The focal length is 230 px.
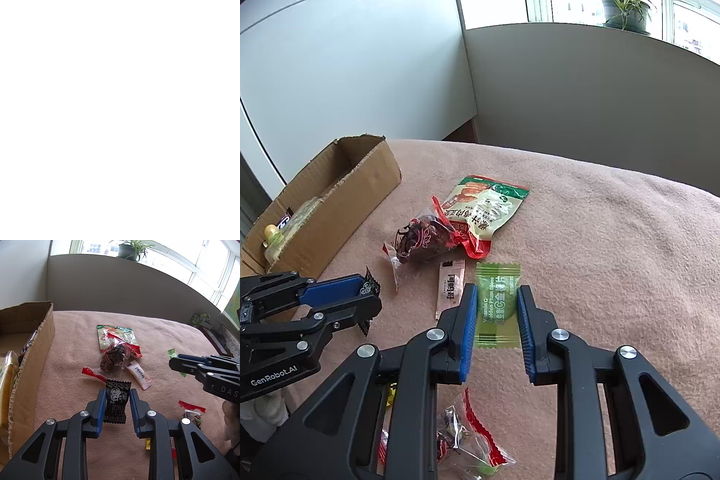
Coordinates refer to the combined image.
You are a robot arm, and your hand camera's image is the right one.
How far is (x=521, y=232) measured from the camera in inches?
7.74

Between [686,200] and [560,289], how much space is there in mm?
188

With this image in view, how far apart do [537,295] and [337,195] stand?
8.37 inches

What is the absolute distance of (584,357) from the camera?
6.4 cm

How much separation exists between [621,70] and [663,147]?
24.5 cm

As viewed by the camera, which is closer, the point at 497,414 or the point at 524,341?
the point at 524,341

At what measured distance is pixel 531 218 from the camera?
20.3 cm

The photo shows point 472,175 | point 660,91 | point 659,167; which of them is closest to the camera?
point 472,175

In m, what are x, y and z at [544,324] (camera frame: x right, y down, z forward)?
(0.026, 0.035, 0.087)

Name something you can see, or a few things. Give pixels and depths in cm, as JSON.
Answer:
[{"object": "pale pink sachet", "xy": [450, 288], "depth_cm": 17.5}, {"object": "green-and-white pouch", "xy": [489, 207], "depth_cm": 21.0}, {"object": "green plum candy packet", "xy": [497, 304], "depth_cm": 11.7}]

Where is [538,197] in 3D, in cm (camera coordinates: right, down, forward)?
(5.8, -4.3, 21.8)

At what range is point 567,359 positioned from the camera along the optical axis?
0.07 meters

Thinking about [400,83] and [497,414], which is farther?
[400,83]

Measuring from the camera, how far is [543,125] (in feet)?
2.04

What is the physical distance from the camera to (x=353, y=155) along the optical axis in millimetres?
320

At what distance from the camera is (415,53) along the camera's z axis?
0.41m

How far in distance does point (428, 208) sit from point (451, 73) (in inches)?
21.67

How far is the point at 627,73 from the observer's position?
35.8 centimetres
